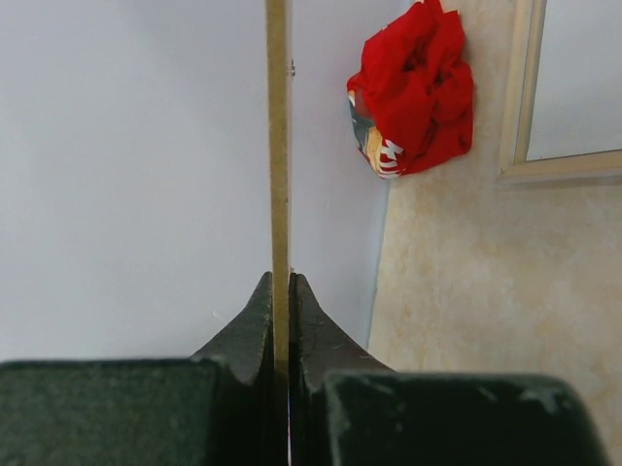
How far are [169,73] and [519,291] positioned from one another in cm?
53.4

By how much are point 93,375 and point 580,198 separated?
0.45m

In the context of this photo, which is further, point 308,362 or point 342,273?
point 342,273

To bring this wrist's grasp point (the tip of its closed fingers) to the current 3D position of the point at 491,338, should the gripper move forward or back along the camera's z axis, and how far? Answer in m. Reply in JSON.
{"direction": "forward", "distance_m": 0.323}

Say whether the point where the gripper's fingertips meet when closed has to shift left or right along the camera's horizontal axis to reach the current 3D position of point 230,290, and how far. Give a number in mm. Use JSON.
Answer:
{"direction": "left", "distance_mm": 117}

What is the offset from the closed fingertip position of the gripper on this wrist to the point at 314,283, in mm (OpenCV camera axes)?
(13, 65, 550)

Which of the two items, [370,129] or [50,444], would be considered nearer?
[50,444]

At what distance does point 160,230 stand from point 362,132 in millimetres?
354

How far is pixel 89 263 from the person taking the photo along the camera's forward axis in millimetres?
572

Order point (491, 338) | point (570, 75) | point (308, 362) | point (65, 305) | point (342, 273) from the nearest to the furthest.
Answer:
point (308, 362) < point (570, 75) < point (491, 338) < point (65, 305) < point (342, 273)

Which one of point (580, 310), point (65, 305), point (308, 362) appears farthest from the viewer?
point (65, 305)

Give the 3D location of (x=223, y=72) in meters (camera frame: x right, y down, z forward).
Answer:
(-0.133, -0.242, 0.624)

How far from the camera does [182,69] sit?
0.60m

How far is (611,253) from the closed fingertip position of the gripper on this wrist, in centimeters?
34.3

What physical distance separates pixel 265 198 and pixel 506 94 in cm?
35.7

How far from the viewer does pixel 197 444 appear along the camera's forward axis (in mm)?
29

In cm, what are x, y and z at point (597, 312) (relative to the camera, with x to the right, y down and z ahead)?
(24.6, 6.8, 37.3)

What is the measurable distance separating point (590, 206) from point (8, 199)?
0.66m

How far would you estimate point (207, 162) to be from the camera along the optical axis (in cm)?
62.4

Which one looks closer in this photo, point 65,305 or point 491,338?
point 491,338

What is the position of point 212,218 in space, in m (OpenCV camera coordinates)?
(-0.151, -0.022, 0.631)

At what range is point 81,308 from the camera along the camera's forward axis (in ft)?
1.88

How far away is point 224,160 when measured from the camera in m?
0.63

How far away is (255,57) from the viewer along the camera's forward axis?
25.17 inches

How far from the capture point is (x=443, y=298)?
552mm

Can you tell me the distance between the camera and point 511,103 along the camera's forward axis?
1.549ft

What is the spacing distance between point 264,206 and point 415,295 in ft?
0.86
